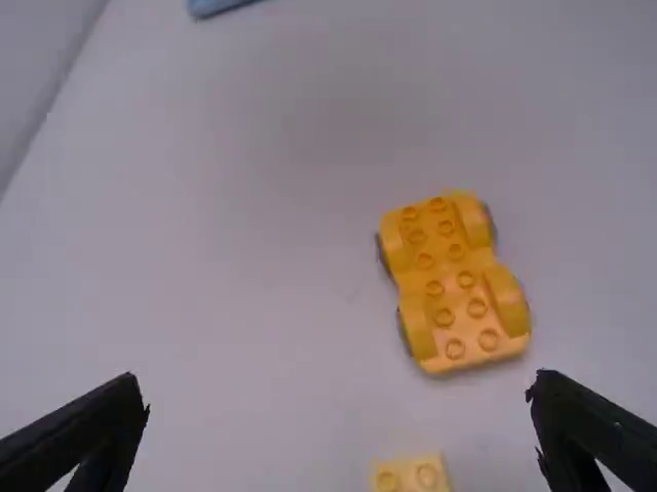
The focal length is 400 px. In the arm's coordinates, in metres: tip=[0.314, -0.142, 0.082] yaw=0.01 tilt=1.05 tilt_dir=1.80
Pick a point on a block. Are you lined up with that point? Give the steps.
Block: at (411, 477)
Spot straight below the gripper: (430, 445)
Offset right in the picture: about -0.006 m
Offset up in the picture: about -0.014 m
Picture right, in the arm's axes = (cos(yaw), sin(yaw)) = (cos(0.01), sin(0.01)) = (1.000, 0.010)
Picture up, in the arm's axes = (-sin(yaw), cos(yaw)) = (-0.010, 1.000)
Move = offset right * picture right + offset up * picture up = -0.006 * (1.000, 0.010) + (-0.014) * (-0.010, 1.000) = (-0.006, -0.014) m
New position = tip + move = (0.314, -0.142) + (-0.006, -0.014) = (0.308, -0.156) m
Length of the move = sqrt((-0.006)^2 + (-0.014)^2) = 0.015 m
Lined up (within 0.02 m)? 0.015 < 0.02, so yes
